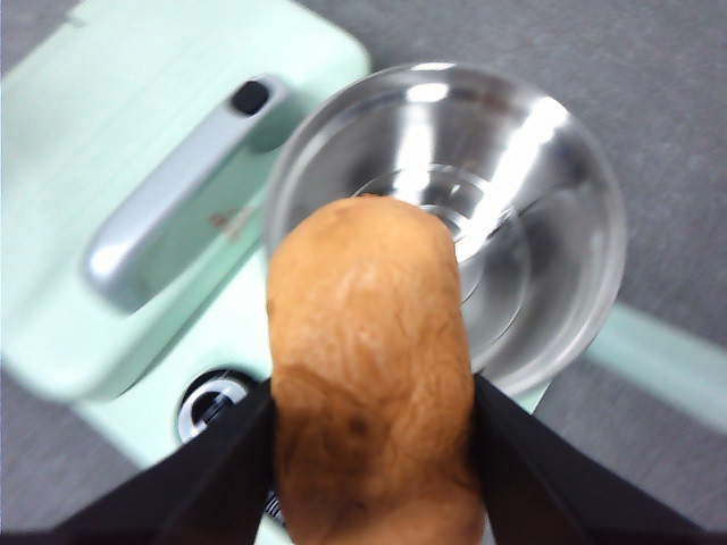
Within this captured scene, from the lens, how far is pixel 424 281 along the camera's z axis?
106 millimetres

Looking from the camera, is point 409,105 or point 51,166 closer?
point 409,105

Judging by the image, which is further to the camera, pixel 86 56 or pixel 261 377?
pixel 86 56

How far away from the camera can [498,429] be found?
0.10 m

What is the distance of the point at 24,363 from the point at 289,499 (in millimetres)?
214

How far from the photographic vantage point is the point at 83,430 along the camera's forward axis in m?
0.32

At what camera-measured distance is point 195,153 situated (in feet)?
0.79

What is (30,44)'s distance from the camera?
402 mm

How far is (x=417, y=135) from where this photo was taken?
0.847ft

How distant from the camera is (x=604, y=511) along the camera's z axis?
0.229 feet

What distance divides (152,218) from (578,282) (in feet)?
0.63

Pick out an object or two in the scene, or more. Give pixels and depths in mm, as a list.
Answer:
- potato (370, 362): 99 mm
- steel-lined pot (535, 226): 260 mm

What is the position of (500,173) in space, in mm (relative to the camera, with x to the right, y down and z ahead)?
(65, -50, 261)

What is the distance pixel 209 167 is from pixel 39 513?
24.1 cm

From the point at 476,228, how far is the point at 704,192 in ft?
0.74

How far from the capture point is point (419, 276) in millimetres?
105

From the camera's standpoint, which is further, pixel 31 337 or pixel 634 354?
pixel 634 354

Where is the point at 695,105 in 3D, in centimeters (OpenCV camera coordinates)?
(25.5, -13.1, 40.6)
